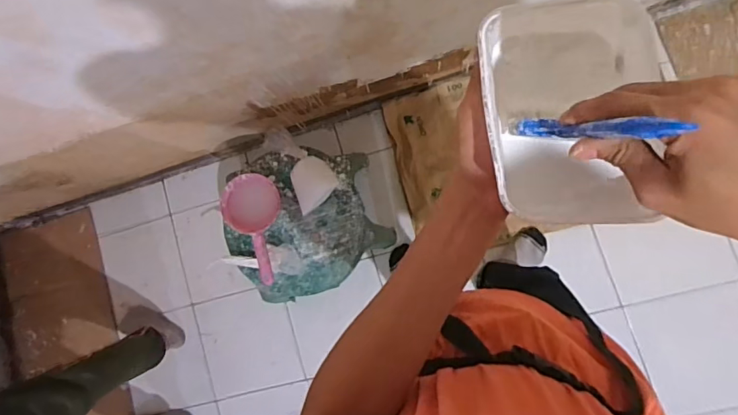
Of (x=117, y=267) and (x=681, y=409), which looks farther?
(x=117, y=267)

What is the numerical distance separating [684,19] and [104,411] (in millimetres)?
2080

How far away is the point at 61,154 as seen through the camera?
101.5 centimetres

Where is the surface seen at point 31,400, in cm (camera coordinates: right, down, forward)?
(-69.7, 39.9, 93.9)

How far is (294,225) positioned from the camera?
1.25 m

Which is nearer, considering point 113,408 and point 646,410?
point 646,410

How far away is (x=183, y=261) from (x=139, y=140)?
20.18 inches

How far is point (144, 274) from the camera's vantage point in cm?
149.4

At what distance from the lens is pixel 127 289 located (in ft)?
4.87

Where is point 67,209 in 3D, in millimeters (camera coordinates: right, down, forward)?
(-968, 10, 1430)

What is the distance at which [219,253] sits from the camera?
153.1 centimetres

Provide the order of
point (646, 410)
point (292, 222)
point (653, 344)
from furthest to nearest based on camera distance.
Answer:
point (653, 344), point (292, 222), point (646, 410)

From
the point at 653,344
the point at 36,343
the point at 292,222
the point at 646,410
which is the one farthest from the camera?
the point at 36,343

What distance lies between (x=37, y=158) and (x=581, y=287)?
1444 millimetres

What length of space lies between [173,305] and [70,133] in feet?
2.47

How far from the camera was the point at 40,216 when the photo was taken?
141.4 cm

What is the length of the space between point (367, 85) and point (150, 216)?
84.0 centimetres

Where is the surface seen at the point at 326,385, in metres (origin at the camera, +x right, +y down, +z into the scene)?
(-0.040, 0.154, 0.434)

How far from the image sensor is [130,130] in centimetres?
106.8

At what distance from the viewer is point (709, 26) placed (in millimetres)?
1430

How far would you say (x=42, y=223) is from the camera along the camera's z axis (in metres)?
1.45

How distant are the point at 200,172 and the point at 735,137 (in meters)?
1.41

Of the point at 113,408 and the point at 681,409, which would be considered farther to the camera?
the point at 113,408
